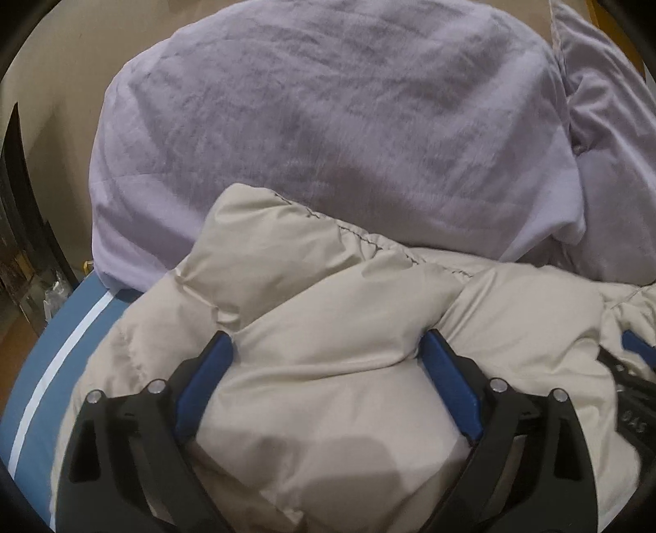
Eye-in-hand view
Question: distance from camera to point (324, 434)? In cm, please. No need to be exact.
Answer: 8 cm

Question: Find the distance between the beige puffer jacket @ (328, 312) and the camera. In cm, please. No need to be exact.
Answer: 11 cm

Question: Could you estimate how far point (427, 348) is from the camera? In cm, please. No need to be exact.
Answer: 11 cm

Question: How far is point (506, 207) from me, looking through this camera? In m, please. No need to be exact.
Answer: 0.15 m

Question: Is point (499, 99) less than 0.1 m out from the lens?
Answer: no

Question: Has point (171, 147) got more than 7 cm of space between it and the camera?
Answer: yes

